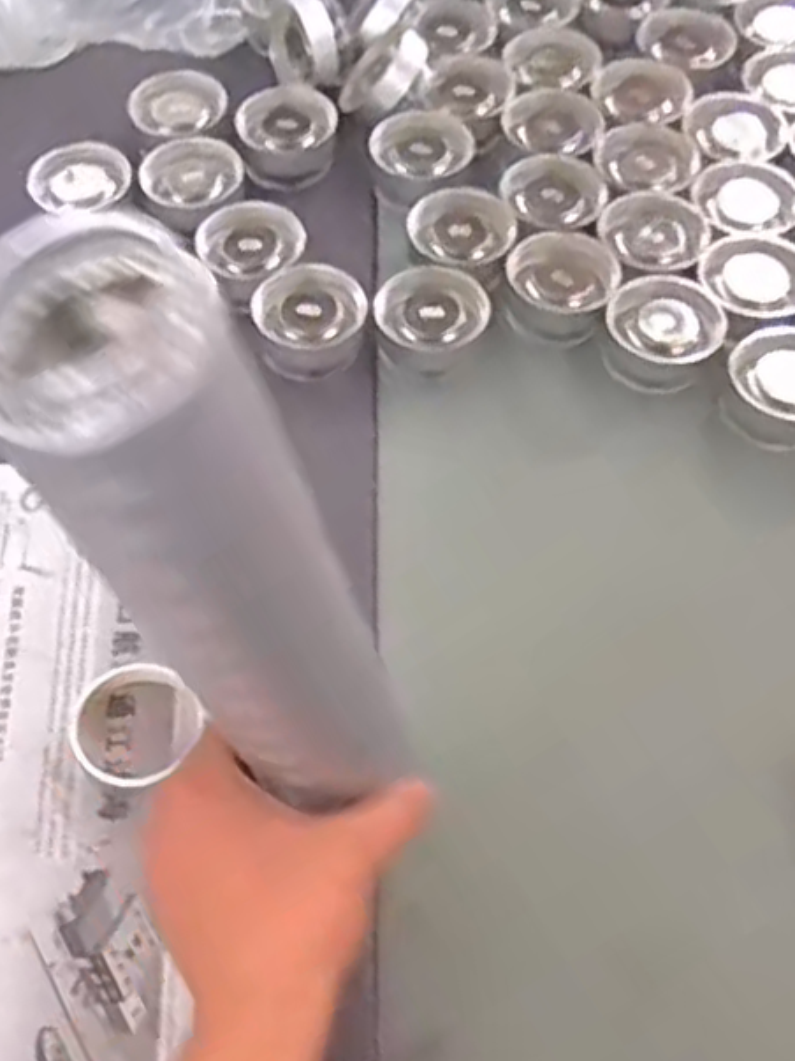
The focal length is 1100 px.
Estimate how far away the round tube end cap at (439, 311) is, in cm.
65.9
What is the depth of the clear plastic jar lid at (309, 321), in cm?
65.1
